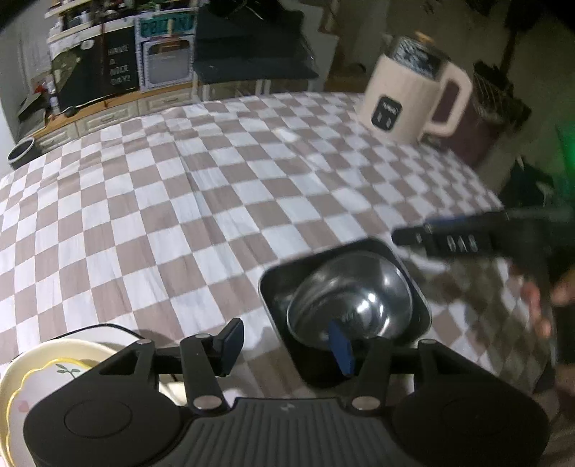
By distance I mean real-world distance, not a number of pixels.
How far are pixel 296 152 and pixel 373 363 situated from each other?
0.360 meters

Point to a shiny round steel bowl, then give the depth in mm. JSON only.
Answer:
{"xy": [350, 300], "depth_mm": 204}

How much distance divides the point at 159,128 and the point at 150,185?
14.2 centimetres

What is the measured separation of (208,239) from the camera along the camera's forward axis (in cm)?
27.2

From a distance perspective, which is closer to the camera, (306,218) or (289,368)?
(289,368)

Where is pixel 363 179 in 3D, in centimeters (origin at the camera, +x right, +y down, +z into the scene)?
(11.4, -12.1, 37.3)

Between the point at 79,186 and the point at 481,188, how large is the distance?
2.412 feet

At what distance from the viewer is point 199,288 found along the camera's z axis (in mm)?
242

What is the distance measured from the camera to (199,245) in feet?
0.872

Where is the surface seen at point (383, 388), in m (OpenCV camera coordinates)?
(0.027, 0.035, 0.066)

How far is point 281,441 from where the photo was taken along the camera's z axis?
4.7 centimetres

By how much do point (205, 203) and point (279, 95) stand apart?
1.142ft

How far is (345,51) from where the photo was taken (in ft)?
6.734

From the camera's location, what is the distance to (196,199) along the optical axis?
29.6 centimetres

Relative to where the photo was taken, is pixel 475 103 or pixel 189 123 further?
pixel 475 103

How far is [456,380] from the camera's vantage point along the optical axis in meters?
0.062

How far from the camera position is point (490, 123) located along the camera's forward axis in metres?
1.303

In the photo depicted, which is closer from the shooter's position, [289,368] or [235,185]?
[289,368]
